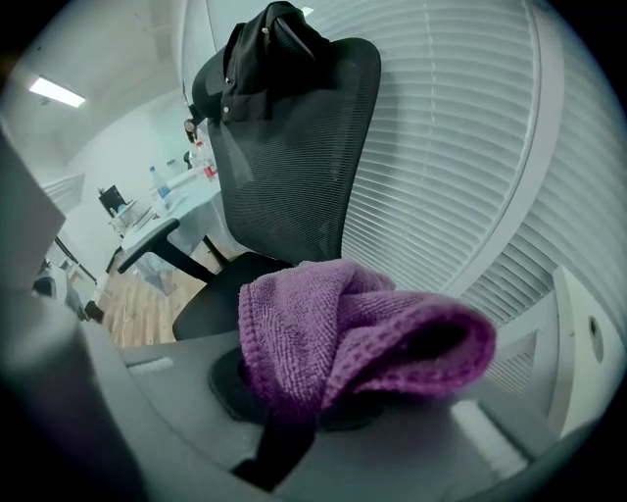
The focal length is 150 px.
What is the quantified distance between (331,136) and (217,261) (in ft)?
3.72

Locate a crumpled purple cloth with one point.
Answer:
(342, 333)

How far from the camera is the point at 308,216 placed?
324 mm

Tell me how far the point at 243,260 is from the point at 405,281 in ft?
1.98

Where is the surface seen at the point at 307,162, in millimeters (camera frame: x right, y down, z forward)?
(-7, -164, 268)

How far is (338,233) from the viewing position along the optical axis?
0.30 m

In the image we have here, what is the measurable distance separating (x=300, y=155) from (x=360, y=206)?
215mm

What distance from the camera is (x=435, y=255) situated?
0.919ft

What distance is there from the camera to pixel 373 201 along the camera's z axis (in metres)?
0.35

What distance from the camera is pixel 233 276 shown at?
534 mm

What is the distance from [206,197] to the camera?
1.704ft

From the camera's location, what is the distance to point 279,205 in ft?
1.16

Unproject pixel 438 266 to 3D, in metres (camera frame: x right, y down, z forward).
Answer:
(0.302, 0.048, 0.284)

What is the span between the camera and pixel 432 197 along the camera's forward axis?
9.04 inches

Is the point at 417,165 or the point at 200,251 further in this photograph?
the point at 200,251

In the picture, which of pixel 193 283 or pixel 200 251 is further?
pixel 200 251

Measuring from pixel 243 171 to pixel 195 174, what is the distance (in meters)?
0.60

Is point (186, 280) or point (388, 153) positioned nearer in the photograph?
point (388, 153)
